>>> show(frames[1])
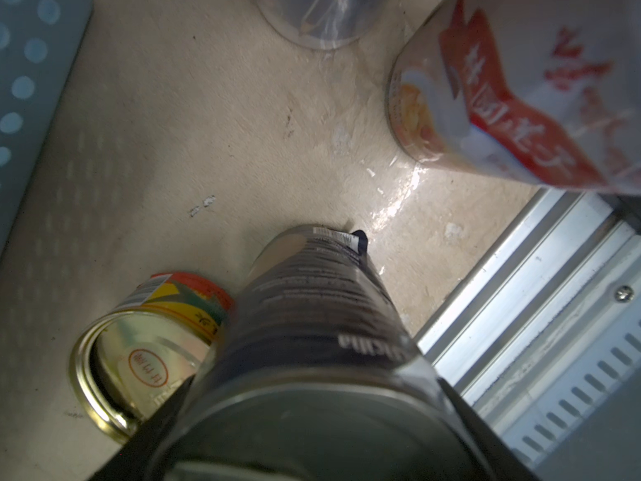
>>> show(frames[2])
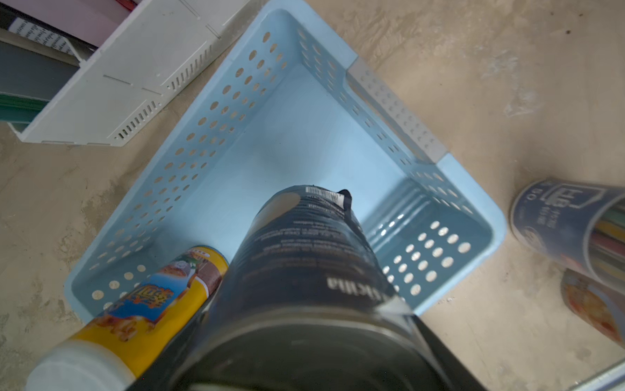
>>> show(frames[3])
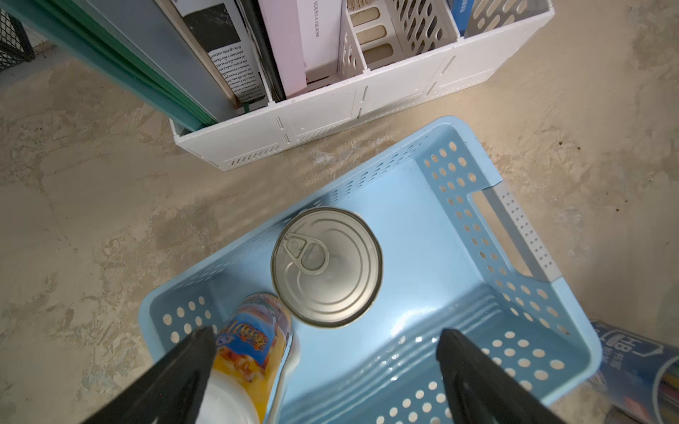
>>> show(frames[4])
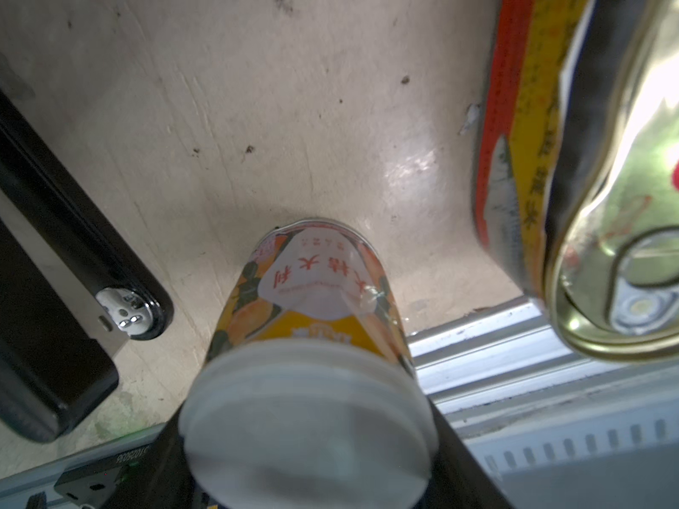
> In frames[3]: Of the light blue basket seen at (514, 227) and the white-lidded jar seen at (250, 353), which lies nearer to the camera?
the white-lidded jar
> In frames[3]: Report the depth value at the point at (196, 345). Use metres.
0.084 meters
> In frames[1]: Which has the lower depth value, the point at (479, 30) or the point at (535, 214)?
the point at (479, 30)
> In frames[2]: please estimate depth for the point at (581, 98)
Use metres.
0.206 meters
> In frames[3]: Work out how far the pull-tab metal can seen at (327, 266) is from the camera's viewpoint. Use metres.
0.152 meters
